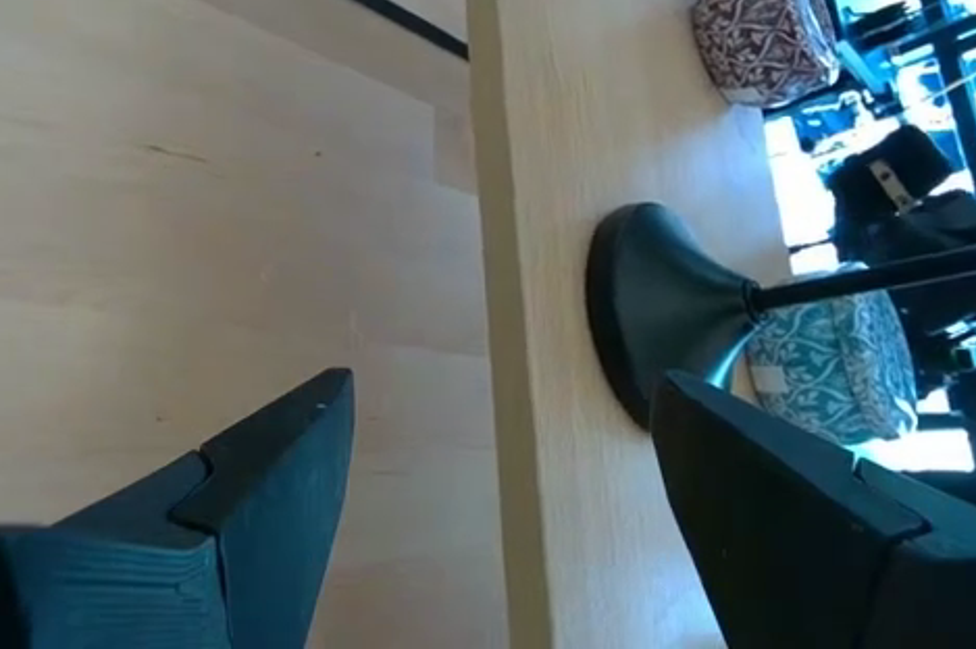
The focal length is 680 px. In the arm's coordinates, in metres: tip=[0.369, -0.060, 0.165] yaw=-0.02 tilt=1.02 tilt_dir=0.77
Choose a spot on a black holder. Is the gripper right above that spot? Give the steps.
Black holder: at (675, 308)
Where the gripper would land: (81, 444)
Gap right in the image ≈ 0.076 m
Gap up in the image ≈ 0.030 m
Image right, in the arm's axes = (cos(yaw), sin(yaw)) = (cos(-0.02), sin(-0.02)) = (1.000, -0.020)
Image up, in the arm's axes = (-sin(yaw), cos(yaw)) = (0.020, 1.000)
Move = gap right × image right + gap up × image up = 0.076 × (1.000, -0.020) + 0.030 × (0.020, 1.000) = (0.077, 0.028) m
New position = tip + move = (0.369, -0.060) + (0.077, 0.028) = (0.446, -0.032) m
Distance to move = √(0.077² + 0.028²) = 0.082 m
Lined up (within 0.02 m)? 0.082 ≥ 0.02, so no
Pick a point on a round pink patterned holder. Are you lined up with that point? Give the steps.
Round pink patterned holder: at (762, 32)
Where the gripper would land: (81, 444)
Gap right in the image ≈ 0.156 m
Gap up in the image ≈ 0.153 m
Image right, in the arm's axes = (cos(yaw), sin(yaw)) = (cos(-0.02), sin(-0.02)) = (1.000, -0.020)
Image up, in the arm's axes = (-sin(yaw), cos(yaw)) = (0.020, 1.000)
Move = gap right × image right + gap up × image up = 0.156 × (1.000, -0.020) + 0.153 × (0.020, 1.000) = (0.159, 0.150) m
New position = tip + move = (0.369, -0.060) + (0.159, 0.150) = (0.528, 0.090) m
Distance to move = √(0.159² + 0.150²) = 0.219 m
Lined up (within 0.02 m)? 0.219 ≥ 0.02, so no
